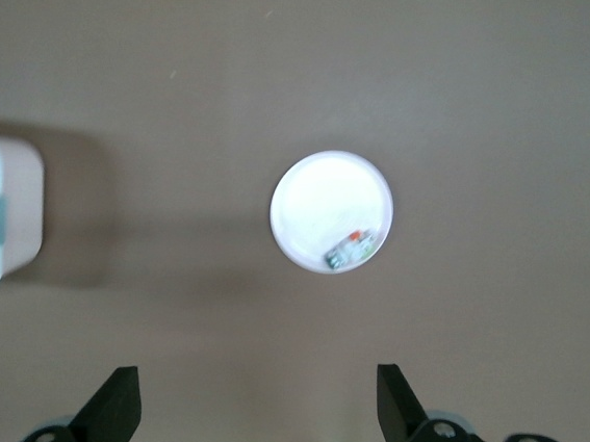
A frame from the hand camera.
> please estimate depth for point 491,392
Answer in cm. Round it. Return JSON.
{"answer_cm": 67}
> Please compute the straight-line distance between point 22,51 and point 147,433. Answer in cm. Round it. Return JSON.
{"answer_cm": 65}
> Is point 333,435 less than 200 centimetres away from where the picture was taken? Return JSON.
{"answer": true}
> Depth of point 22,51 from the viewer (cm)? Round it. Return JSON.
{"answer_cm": 60}
